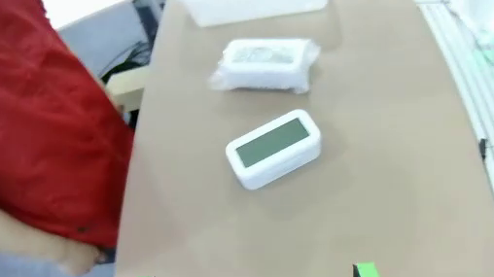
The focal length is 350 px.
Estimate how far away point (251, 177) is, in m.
0.502
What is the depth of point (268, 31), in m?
0.690
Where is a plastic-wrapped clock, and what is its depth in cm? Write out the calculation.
Position in the image: (264, 65)
Edge pixels: (218, 62), (310, 66)
Size in pixels = sqrt((310 - 218)**2 + (66 - 62)**2) = 92 px
True size ~ 16.2 cm
Distance from the camera = focal length * true size / size in pixels = 350 * 16.2 / 92 = 61.6 cm
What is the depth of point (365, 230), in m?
0.478
